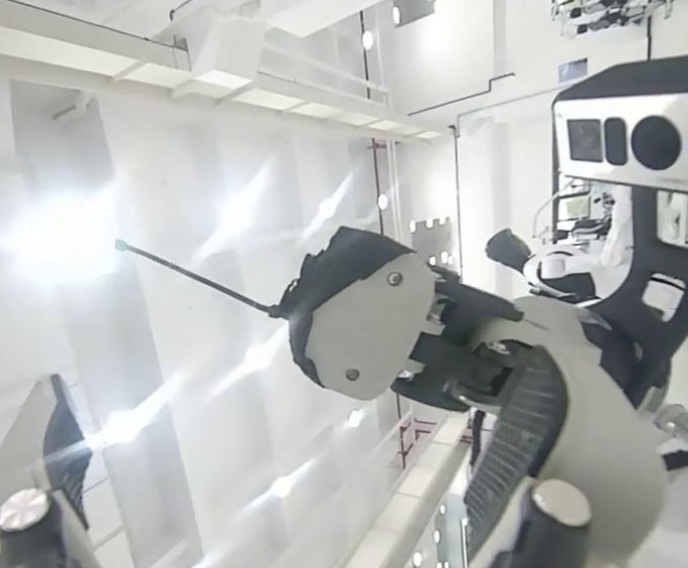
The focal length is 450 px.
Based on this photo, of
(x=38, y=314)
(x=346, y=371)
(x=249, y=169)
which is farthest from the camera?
(x=249, y=169)

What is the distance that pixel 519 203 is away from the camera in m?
8.05

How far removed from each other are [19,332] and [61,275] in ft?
2.77

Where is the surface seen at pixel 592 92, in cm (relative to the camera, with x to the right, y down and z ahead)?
(9.1, -6.9, 19.6)

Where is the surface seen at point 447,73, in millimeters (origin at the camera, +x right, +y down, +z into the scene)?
(1517, -3215, 7928)

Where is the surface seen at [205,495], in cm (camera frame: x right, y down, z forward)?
(-188.1, 288.1, 550.2)

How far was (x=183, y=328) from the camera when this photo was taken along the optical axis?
18.586 feet

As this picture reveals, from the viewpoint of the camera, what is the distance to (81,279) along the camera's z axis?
16.870 feet

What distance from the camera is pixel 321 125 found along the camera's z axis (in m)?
8.12

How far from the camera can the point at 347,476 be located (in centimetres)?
744.8

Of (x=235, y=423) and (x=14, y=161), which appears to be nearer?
(x=14, y=161)

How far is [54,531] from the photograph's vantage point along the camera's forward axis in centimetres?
6.7

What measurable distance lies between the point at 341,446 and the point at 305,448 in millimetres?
840

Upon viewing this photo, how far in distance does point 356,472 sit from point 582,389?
815.7 cm

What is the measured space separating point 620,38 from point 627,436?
814.5 centimetres

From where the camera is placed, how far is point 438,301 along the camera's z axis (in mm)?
183

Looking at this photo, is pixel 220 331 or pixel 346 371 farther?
pixel 220 331

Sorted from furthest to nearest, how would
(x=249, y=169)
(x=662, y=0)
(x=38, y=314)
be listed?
(x=249, y=169) → (x=662, y=0) → (x=38, y=314)

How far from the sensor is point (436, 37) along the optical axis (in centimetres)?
783.9

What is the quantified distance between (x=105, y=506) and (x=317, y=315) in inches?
233.56

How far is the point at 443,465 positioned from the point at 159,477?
197.58 inches

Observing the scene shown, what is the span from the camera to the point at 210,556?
5.44 metres

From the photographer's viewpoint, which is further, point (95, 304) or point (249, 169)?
point (249, 169)
